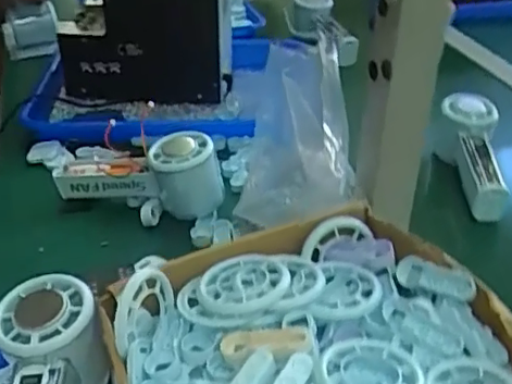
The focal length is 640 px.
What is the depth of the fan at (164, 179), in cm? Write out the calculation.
Endpoints: (61, 196), (216, 151)
Real size ≈ 14.7 cm
Size in the image = √((216 - 61)² + (196 - 151)²) = 161 px
Distance = focal length × real size / size in the image = 640 × 14.7 / 161 = 58.4 cm
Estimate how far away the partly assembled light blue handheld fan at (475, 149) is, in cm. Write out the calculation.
Endpoints: (462, 92), (478, 221)
Real size ≈ 12.9 cm
Size in the image = √((478 - 462)² + (221 - 92)²) = 130 px
Distance = focal length × real size / size in the image = 640 × 12.9 / 130 = 63.5 cm
